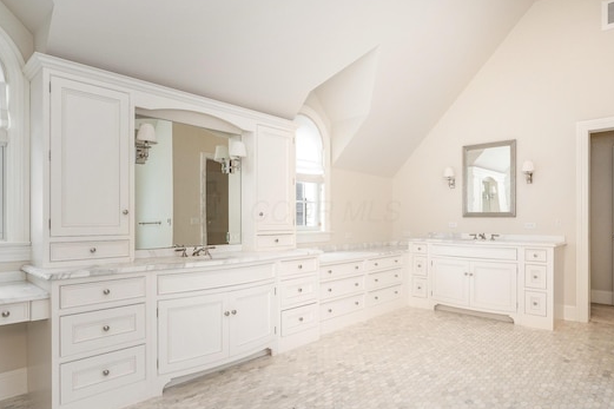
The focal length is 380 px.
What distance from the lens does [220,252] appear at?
3.45 meters

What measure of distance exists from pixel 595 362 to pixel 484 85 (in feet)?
11.4

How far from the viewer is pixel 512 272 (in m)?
4.08

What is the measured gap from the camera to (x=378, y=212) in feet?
18.2

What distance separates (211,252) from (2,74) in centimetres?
193

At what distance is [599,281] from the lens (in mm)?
5010

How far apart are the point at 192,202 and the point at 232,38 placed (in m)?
1.37

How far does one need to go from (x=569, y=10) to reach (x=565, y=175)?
1927 millimetres

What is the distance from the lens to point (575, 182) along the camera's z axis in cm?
417

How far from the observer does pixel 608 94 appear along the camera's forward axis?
402 cm

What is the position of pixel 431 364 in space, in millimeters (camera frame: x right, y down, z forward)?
(1010, 1293, 2980)

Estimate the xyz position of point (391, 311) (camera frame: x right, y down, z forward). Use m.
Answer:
(1.08, 1.35, 4.69)

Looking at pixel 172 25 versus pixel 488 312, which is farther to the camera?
pixel 488 312

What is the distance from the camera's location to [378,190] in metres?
5.56

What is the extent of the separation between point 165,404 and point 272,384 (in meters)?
0.71

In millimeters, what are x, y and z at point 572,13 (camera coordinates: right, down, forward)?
(3084, -2215, 4278)

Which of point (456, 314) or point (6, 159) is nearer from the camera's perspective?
point (6, 159)

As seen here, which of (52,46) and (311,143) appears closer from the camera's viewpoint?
(52,46)

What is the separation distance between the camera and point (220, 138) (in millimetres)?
3550

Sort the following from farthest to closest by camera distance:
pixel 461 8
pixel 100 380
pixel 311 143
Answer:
pixel 311 143 → pixel 461 8 → pixel 100 380

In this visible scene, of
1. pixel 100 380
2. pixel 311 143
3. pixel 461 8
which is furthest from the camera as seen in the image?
pixel 311 143

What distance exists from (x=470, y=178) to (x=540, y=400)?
3171 mm

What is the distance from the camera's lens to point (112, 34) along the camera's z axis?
2610 mm
